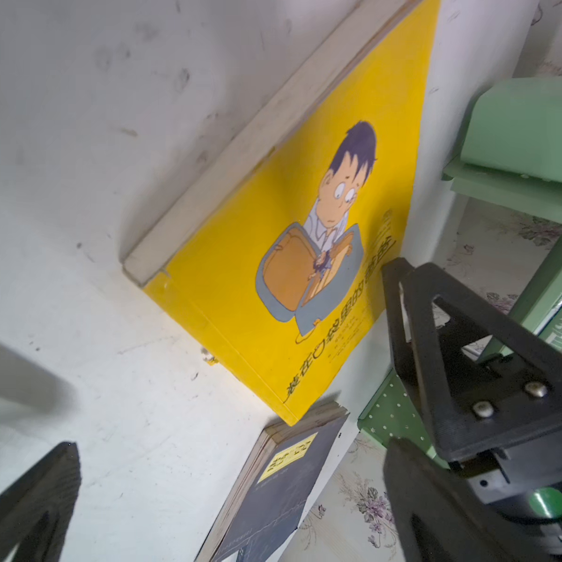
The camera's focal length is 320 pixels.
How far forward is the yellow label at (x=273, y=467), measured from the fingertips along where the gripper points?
110 mm

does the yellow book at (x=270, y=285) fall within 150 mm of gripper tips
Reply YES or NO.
YES

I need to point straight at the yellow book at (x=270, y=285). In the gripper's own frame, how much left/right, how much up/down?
Right by 15 mm and up by 25 mm

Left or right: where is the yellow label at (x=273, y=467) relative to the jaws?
Right

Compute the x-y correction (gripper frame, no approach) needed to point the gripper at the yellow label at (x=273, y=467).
Right by 33 mm and down by 170 mm

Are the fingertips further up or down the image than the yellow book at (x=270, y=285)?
Down

